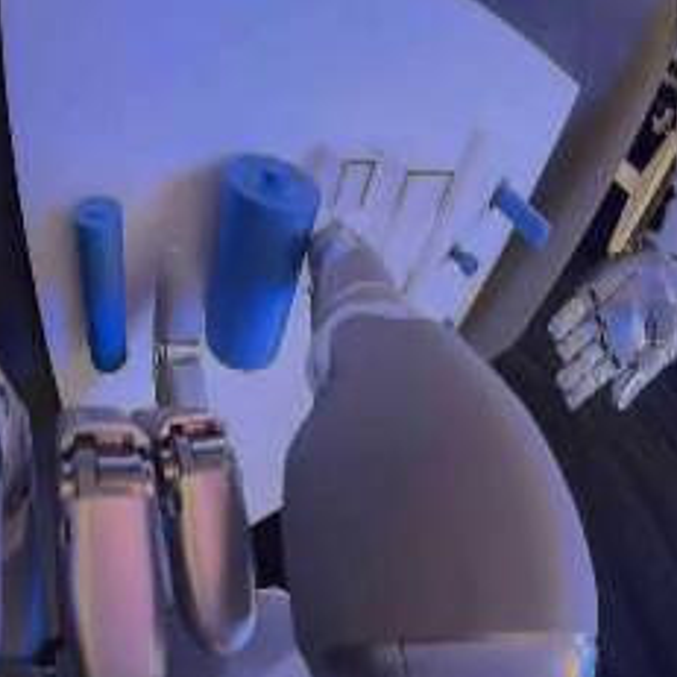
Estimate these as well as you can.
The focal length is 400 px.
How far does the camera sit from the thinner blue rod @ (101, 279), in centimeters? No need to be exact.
around 10cm

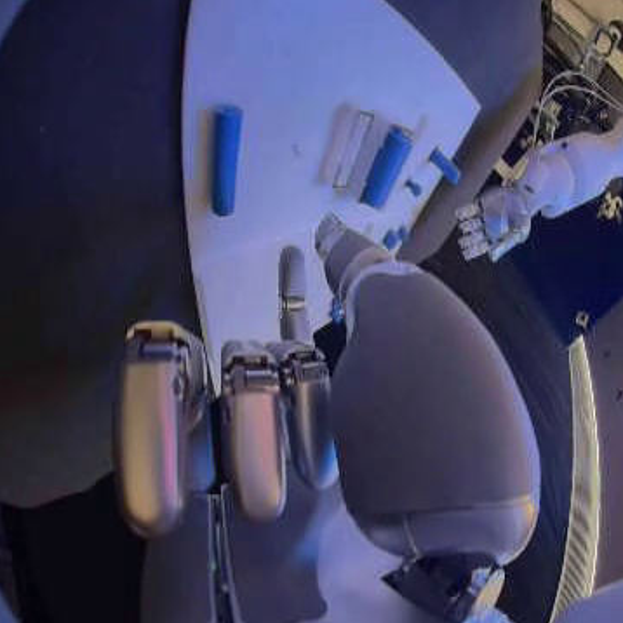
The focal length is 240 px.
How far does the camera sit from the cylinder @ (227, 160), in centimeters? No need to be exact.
around 11cm

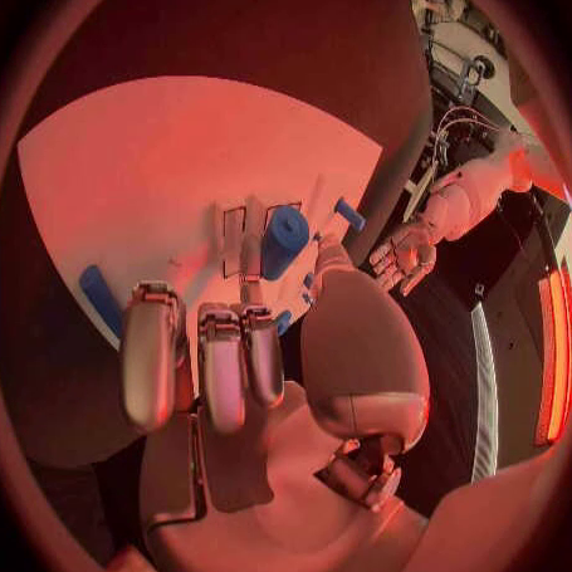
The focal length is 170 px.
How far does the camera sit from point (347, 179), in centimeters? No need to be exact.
around 21cm

